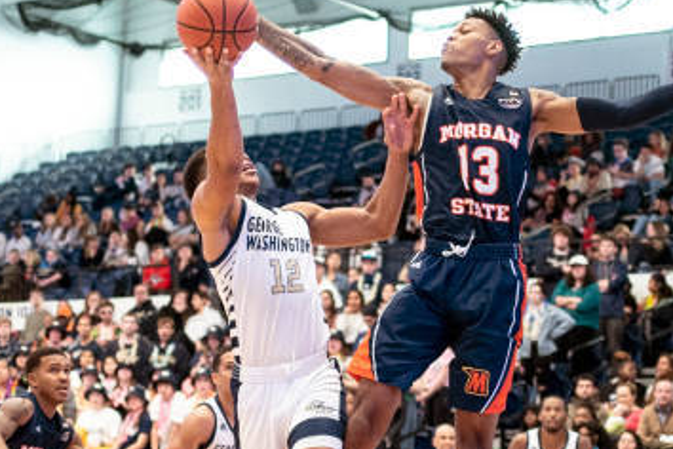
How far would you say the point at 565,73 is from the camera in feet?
85.9

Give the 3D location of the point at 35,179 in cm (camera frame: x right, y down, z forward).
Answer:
(-615, -91, 2946)

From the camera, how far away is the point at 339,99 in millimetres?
29892

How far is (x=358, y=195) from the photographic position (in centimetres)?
2315

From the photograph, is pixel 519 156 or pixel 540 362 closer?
pixel 519 156

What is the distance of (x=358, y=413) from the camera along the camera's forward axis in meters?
5.83

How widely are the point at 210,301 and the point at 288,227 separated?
11997 millimetres

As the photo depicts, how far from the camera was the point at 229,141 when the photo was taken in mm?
5365

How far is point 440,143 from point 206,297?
38.7ft

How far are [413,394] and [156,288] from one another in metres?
7.41

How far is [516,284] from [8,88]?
26.0 m

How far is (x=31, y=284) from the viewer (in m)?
22.3

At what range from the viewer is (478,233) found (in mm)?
5956

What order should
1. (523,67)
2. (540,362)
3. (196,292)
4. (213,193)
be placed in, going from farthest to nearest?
(523,67) > (196,292) > (540,362) > (213,193)

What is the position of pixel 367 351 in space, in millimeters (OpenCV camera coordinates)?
(130, 523, 5937)

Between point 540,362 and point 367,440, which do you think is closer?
point 367,440

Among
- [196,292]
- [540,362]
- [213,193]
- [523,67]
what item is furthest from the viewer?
[523,67]

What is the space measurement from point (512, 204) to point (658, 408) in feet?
24.8

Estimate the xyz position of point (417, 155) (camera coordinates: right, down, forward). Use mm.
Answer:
(346, -297, 6143)

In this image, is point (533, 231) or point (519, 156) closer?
point (519, 156)

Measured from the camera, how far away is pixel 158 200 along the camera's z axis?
24.4 meters

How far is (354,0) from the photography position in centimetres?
2458

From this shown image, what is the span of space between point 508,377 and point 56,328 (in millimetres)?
13236
